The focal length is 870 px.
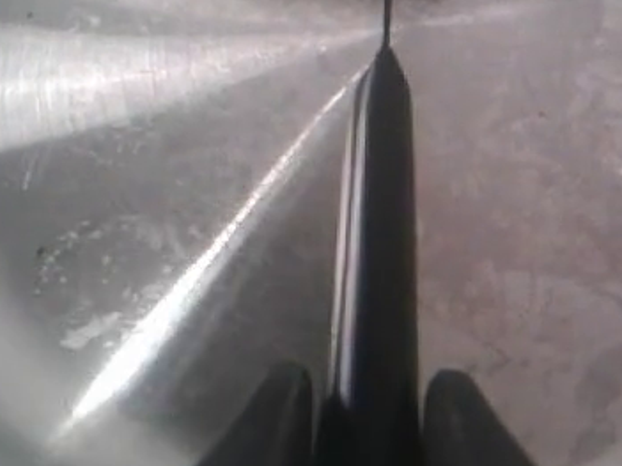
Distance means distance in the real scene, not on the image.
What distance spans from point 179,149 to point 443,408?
0.353 ft

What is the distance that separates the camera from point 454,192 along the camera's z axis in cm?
17.7

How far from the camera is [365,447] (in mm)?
96

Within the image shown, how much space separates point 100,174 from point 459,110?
0.08 meters

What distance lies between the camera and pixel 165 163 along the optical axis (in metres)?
0.19

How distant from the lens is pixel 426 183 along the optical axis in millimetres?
179

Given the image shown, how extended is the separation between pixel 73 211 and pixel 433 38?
0.290 ft

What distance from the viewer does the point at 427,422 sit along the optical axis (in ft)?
0.31

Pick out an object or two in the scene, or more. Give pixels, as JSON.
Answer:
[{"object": "black knife", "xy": [376, 241]}]

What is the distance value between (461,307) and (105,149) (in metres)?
0.08

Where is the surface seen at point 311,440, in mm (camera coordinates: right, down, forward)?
(0, 22, 94)

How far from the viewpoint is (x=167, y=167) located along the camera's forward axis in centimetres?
18.6

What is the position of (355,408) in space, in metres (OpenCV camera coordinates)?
(0.005, 0.020, 0.099)

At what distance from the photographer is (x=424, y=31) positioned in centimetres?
20.1

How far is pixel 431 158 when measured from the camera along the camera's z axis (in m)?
0.18
